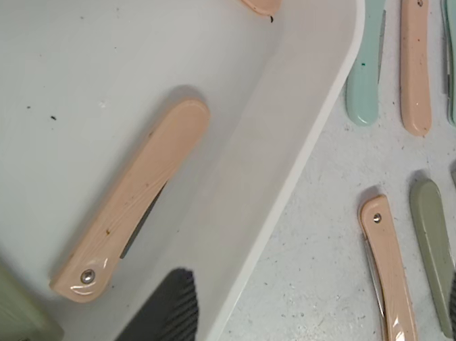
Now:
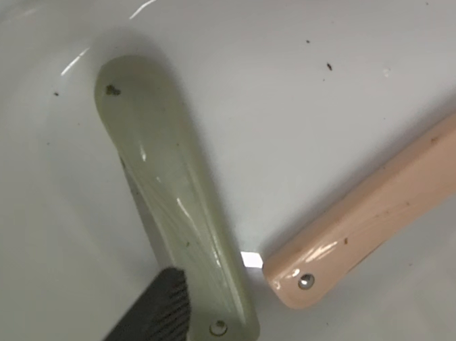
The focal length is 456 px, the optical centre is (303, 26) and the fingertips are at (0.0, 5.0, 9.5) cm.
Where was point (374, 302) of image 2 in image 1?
[156, 270]
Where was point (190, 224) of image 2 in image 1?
out of view
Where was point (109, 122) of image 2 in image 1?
out of view
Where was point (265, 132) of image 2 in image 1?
[15, 183]
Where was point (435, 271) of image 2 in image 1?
[193, 224]
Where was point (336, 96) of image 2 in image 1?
[66, 135]
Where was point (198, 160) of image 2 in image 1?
out of view
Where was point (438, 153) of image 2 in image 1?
[155, 142]
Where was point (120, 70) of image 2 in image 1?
out of view
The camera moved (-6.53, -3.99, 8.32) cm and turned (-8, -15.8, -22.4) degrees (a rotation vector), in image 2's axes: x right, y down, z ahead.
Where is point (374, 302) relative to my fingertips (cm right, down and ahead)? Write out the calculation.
In image 1: (156, 270)
Lens distortion: small
Corrected for the turn = (156, 270) rotated by (8, 15.8, 22.4) degrees = (228, 140)
Parallax in y = 140 - 302 = -162 px
Pixels from centre = 140 - 26 = 114 px
Depth = (focal length * move down - pixels from centre * move ahead) / parallax = (456 * (-3.99) - 114 * 8.32) / (-162) = (-1819.44 - 948.48) / (-162) = -2767.92 / (-162) = 17.1 cm
Right of the camera ~ 2.6 cm
Down from the camera ~ 9.7 cm
From the fingertips = (right, down, depth) - fingertips = (2.6, 9.7, 17.1) - (0.0, 5.0, 9.5) = (2.6, 4.7, 7.6) cm
Is that point where the fingertips would close? no
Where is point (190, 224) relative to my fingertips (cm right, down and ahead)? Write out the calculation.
In image 1: out of view, so can't triangulate
Depth by eye ~ 14.0 cm
Right of the camera ~ -3.5 cm
Down from the camera ~ 5.7 cm
From the fingertips = (right, down, depth) - fingertips = (-3.5, 5.7, 14.0) - (0.0, 5.0, 9.5) = (-3.5, 0.7, 4.5) cm
Is that point where the fingertips would close? no
